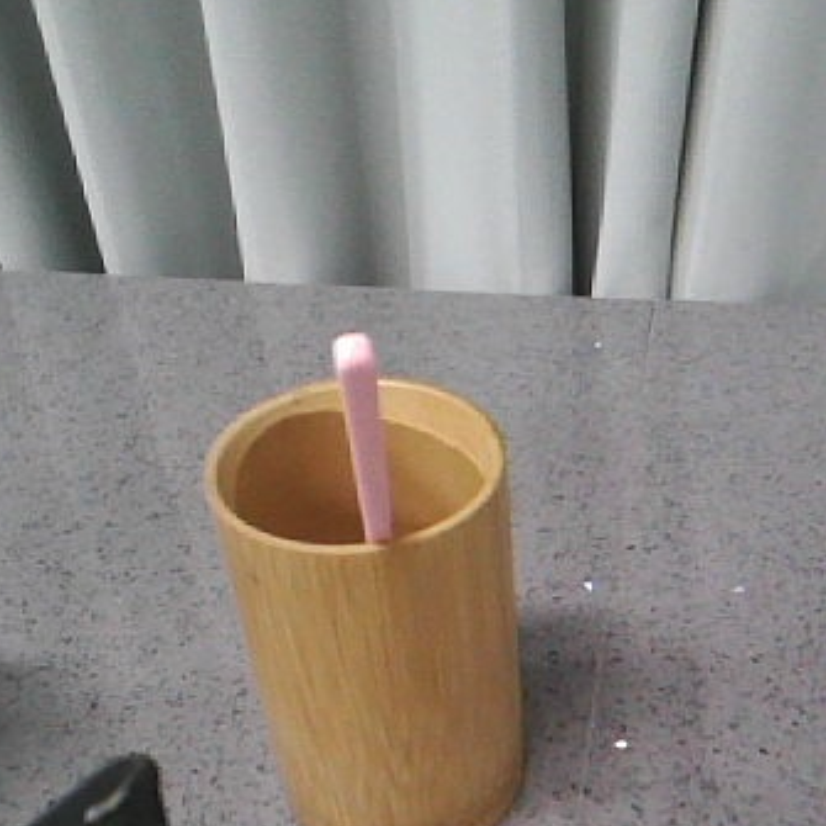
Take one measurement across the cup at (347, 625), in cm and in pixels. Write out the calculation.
True size ≈ 7.4 cm
Endpoints: (244, 633), (514, 614)
Size in pixels = √((514 - 244)² + (633 - 614)²) = 271 px
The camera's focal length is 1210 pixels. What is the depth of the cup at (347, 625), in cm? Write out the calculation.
Distance from the camera = focal length × true size / size in pixels = 1210 × 7.4 / 271 = 33.0 cm
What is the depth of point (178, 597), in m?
0.48
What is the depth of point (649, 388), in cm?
58.9
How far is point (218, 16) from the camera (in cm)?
59.6
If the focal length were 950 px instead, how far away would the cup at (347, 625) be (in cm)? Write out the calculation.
Distance from the camera = focal length × true size / size in pixels = 950 × 7.4 / 271 = 25.9 cm
